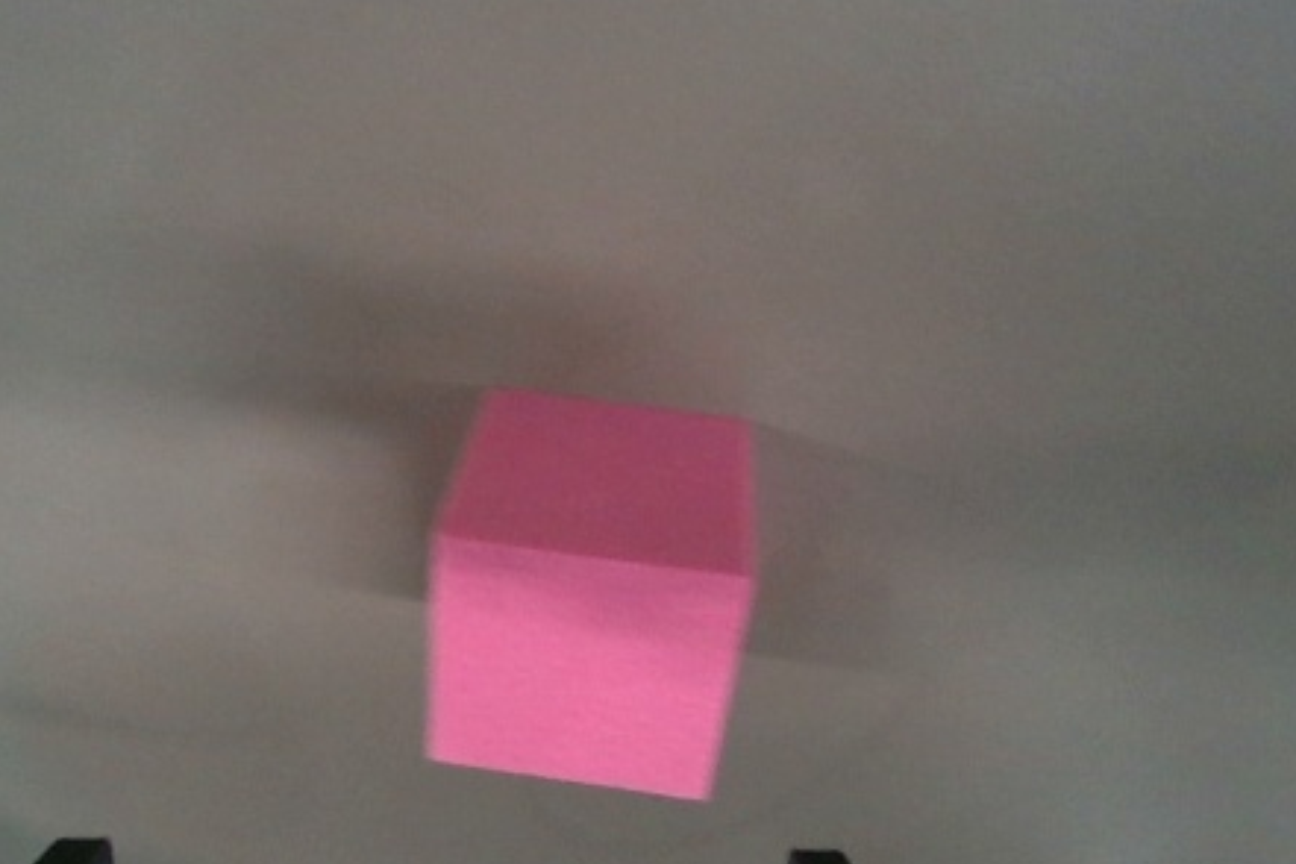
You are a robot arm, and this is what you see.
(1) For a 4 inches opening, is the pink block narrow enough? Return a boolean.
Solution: true
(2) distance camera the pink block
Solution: 8.4 inches
